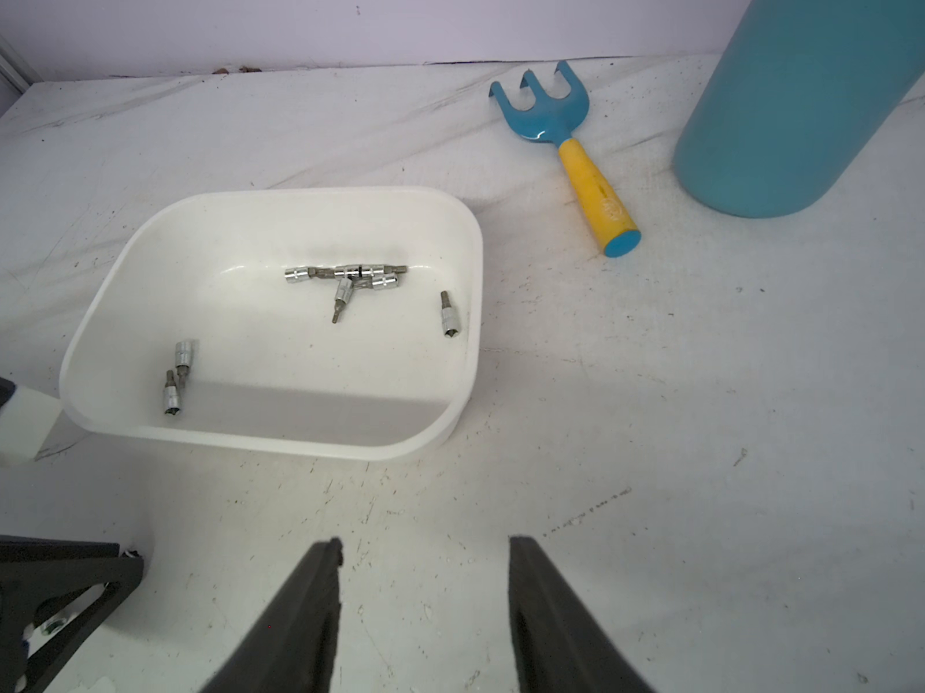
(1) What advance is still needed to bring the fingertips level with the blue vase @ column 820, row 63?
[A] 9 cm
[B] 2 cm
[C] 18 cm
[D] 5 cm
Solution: C
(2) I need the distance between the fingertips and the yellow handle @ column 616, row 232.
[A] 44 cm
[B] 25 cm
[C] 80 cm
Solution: B
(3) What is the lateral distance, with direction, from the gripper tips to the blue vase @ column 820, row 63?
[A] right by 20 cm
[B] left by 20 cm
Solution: A
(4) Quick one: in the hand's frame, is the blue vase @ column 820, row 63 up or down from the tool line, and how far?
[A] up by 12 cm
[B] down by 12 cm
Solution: A
